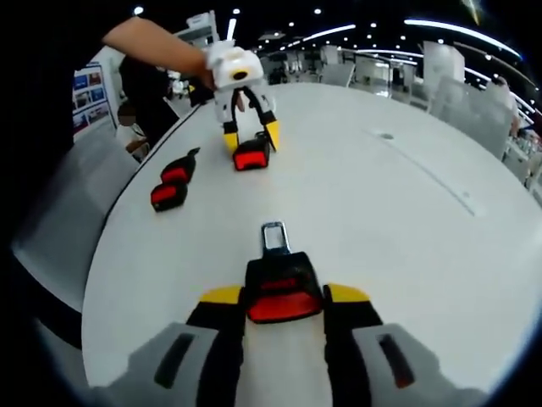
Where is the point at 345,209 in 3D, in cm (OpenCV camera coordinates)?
(7.2, 0.2, 18.2)

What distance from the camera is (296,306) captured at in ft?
0.321

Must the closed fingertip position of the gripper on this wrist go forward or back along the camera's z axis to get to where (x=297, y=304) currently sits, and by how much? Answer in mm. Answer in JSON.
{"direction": "back", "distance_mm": 27}

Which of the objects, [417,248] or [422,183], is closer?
[417,248]

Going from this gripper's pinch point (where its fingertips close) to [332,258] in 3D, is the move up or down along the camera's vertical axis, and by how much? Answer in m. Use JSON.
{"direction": "up", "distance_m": 0.019}

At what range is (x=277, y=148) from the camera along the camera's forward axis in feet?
0.939

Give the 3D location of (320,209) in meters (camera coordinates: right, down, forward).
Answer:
(0.046, 0.002, 0.187)

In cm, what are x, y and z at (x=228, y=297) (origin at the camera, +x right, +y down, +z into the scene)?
(-2.7, 5.0, 8.8)

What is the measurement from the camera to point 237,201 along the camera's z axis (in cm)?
21.4

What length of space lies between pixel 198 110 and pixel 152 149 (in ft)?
1.971

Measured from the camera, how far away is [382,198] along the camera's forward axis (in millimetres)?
186

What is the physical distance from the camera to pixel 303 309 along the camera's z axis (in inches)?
3.83

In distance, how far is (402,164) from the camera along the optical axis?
236 millimetres

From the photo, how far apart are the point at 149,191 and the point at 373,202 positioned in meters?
0.363

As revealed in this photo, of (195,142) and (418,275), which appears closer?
(418,275)

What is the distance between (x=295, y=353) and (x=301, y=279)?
5.5 cm

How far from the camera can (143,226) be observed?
0.203m

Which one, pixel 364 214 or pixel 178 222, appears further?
pixel 178 222

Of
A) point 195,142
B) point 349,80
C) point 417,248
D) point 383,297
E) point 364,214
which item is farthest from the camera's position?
point 349,80

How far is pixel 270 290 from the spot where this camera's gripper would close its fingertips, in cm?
2.6

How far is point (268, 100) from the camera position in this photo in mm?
257

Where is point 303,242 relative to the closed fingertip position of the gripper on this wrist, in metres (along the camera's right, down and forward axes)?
(0.020, -0.031, 0.035)

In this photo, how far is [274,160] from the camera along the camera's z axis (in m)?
0.275

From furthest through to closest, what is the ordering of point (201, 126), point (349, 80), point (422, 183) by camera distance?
point (349, 80)
point (201, 126)
point (422, 183)

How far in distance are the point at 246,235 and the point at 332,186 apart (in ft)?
0.389

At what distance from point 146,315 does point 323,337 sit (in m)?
0.157

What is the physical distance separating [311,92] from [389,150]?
73.7 cm
